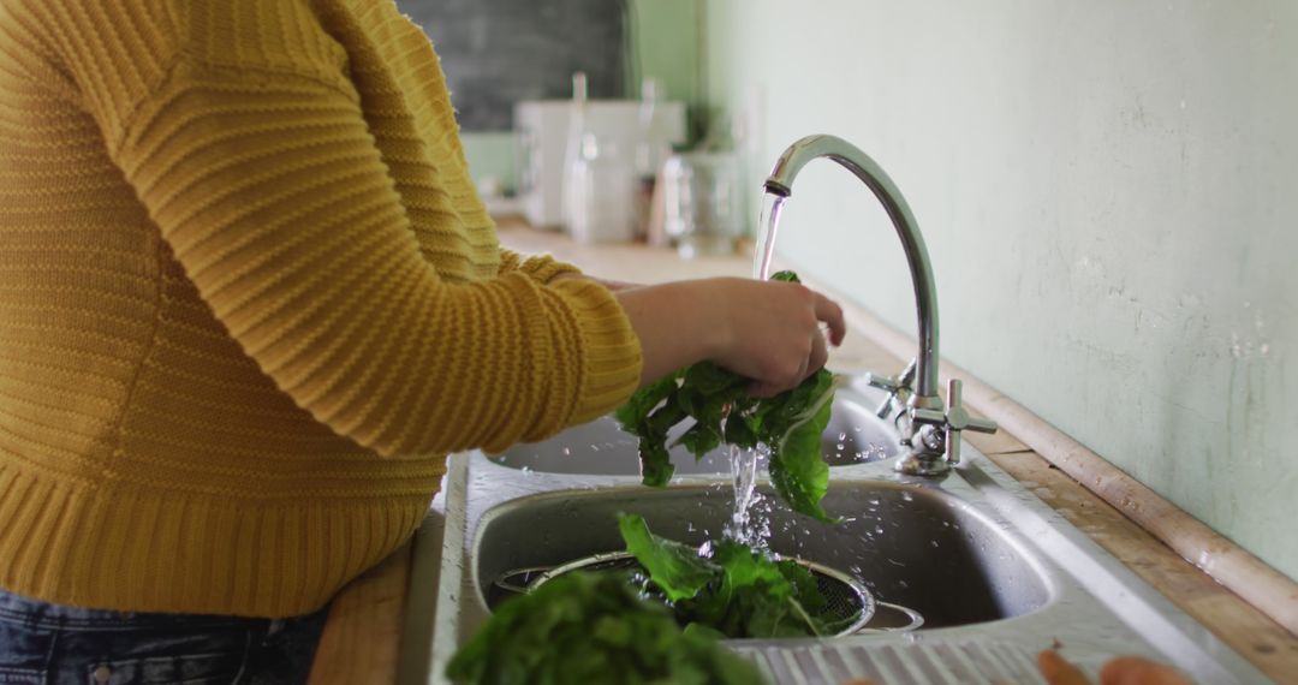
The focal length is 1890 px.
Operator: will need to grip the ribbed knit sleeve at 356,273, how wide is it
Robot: Approx. 0.14 metres
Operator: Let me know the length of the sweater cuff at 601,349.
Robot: Approx. 0.09 metres
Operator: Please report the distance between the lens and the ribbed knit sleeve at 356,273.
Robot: Approx. 1.26 metres
